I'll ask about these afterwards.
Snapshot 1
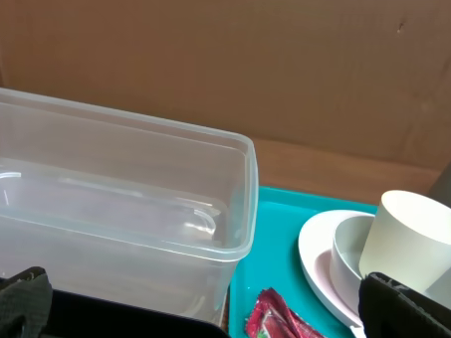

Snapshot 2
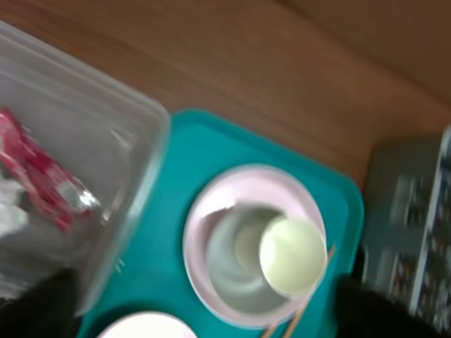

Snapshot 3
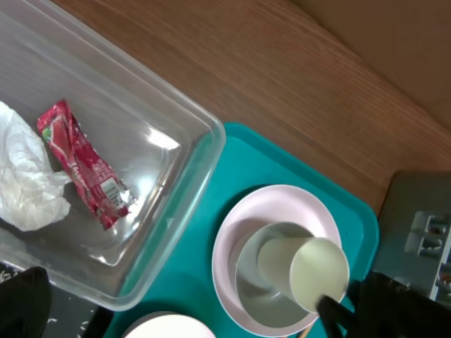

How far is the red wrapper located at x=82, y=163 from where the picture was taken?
about 0.322 meters
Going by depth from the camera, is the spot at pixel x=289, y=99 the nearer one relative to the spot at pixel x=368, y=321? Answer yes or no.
no
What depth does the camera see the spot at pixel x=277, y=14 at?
about 0.452 meters
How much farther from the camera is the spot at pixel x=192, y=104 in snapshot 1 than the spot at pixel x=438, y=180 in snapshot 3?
0.155 meters
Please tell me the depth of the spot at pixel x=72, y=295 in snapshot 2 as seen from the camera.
about 0.088 meters
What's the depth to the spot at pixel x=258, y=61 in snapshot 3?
about 0.436 meters
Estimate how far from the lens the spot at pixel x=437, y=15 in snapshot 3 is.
about 0.397 meters
